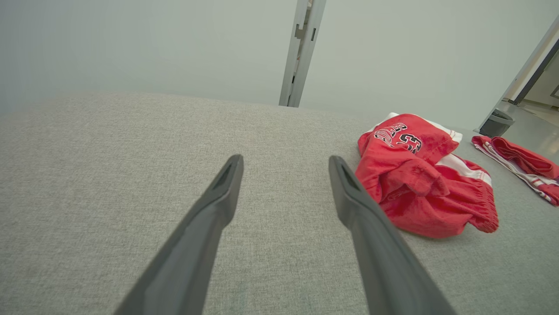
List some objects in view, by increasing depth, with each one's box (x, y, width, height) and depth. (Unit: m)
1. folded red cloth: [355, 113, 143, 125], 0.193 m
2. gray trash bin: [480, 109, 34, 29], 1.030 m

